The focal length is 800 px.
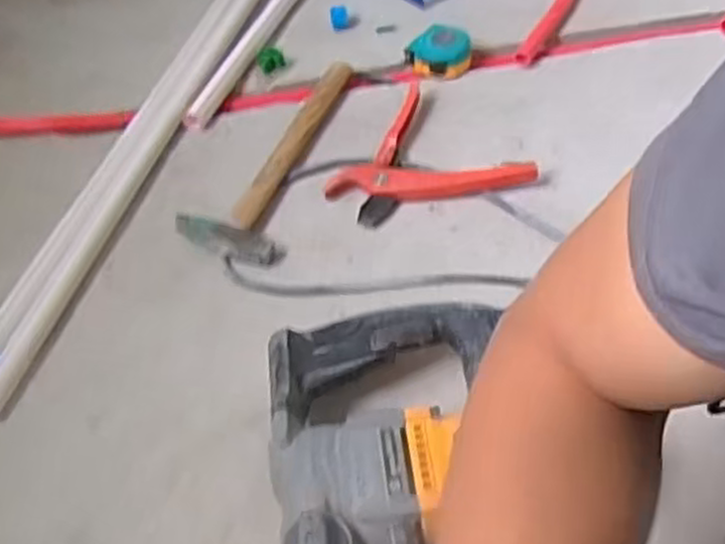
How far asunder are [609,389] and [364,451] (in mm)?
280

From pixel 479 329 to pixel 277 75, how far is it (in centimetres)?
52.8

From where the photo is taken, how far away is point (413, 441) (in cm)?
55.2

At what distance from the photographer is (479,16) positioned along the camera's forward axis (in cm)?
110.9

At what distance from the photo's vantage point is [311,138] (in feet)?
2.979

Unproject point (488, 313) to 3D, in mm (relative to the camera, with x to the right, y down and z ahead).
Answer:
(101, 33, 639)

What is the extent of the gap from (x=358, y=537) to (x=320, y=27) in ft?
2.399

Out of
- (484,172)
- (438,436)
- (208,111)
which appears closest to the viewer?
(438,436)

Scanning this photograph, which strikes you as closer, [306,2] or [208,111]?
[208,111]

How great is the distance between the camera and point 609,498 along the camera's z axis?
0.309 meters

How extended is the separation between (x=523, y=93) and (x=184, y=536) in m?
0.601

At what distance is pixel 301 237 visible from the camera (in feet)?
2.710

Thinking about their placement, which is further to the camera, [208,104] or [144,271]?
[208,104]

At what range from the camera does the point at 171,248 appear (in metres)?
0.836

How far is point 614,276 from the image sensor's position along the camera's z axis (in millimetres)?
314

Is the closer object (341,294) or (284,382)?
(284,382)

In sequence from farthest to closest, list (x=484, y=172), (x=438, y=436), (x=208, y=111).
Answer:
(x=208, y=111) > (x=484, y=172) > (x=438, y=436)

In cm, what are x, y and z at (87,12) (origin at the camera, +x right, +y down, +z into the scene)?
(-39.6, -37.3, 116.1)

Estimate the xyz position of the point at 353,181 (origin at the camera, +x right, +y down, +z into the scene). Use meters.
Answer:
(-0.009, -0.095, 0.841)

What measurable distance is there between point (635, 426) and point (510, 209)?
1.700 ft

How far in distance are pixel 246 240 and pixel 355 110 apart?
25.8 cm

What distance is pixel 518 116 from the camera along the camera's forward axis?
35.11 inches

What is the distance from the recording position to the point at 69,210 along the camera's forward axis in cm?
86.3
